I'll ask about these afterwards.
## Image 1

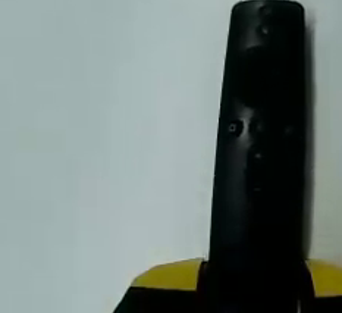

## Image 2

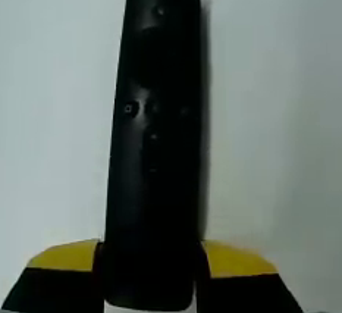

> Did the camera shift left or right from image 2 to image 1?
Left.
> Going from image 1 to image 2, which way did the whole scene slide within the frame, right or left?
Left.
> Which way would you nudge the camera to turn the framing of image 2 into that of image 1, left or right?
Left.
